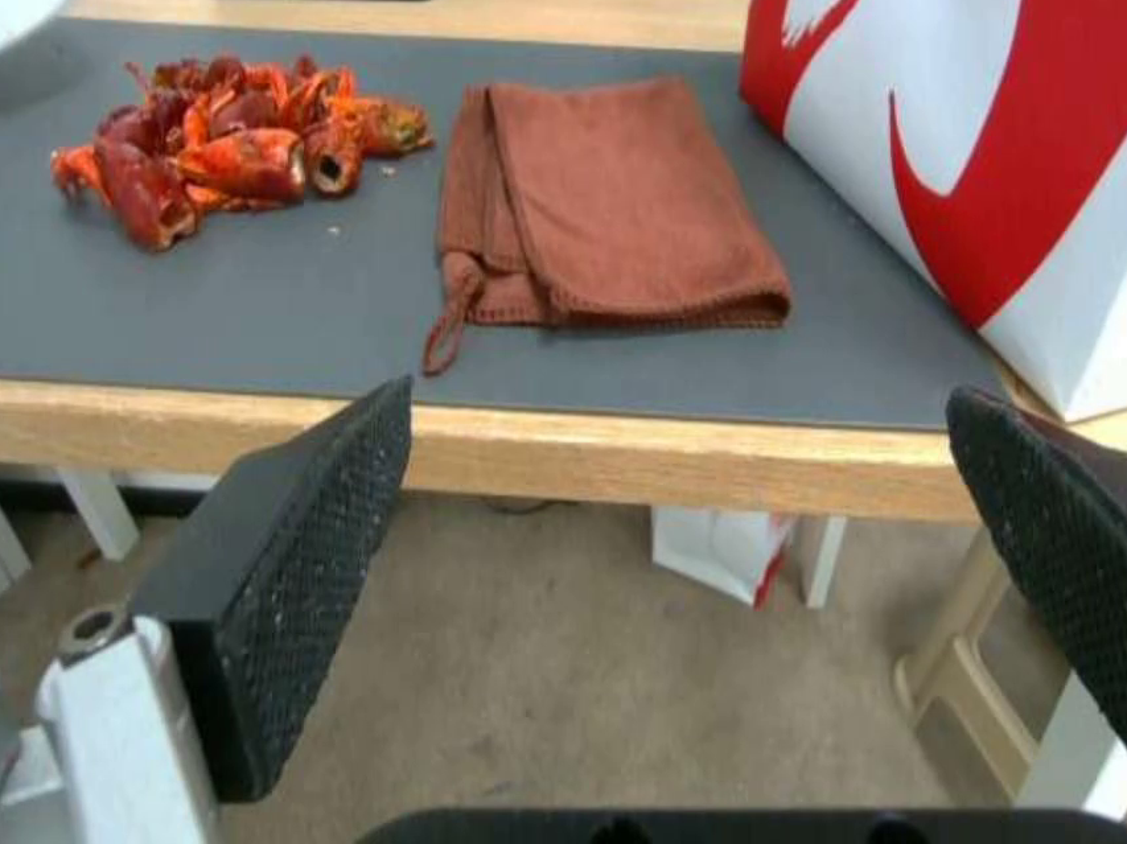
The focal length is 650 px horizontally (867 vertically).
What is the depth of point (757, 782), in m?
0.92
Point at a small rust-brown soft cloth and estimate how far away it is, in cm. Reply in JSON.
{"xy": [592, 205], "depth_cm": 32.2}
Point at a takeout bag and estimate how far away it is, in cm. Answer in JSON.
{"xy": [1015, 73], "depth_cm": 24.4}
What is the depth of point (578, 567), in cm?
113.3
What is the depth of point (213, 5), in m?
0.63
